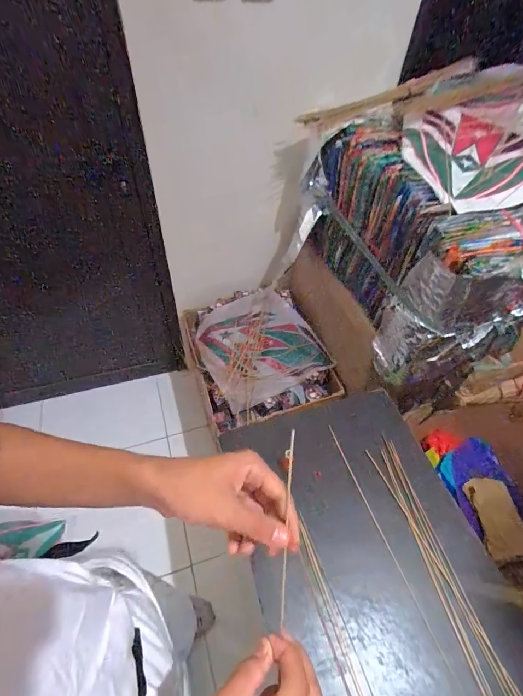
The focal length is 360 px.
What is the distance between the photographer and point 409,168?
2.492 ft

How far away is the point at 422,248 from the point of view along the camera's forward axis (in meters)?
0.743

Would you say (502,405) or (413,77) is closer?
(413,77)

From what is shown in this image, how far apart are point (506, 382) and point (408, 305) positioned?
710 mm

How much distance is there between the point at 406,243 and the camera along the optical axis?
2.627ft

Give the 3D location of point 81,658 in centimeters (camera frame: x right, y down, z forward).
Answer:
(-13.9, 23.9, 27.8)

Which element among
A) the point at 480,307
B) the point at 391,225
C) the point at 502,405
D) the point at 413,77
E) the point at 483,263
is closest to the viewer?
the point at 483,263

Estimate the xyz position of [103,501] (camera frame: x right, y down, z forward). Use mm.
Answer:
(-152, 148, 348)

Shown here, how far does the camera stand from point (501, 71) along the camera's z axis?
94.2 cm

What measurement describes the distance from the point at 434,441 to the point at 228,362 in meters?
0.827

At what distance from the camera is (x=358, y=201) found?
94.7 cm

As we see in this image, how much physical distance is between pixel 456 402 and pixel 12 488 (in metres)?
1.274

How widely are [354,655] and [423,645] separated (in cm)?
10.6

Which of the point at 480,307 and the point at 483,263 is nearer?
the point at 483,263

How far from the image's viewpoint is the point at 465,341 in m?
0.833

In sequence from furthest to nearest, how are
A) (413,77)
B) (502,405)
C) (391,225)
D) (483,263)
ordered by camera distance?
(502,405)
(413,77)
(391,225)
(483,263)

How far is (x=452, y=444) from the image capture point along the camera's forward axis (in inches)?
52.86

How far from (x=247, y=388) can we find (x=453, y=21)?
45.54 inches

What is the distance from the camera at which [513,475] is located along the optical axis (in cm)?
131.4

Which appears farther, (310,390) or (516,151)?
(310,390)

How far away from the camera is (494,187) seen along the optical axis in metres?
0.754

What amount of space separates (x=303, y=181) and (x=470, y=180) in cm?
47.9

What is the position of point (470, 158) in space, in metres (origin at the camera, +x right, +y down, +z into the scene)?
(0.471, -0.427, 0.813)
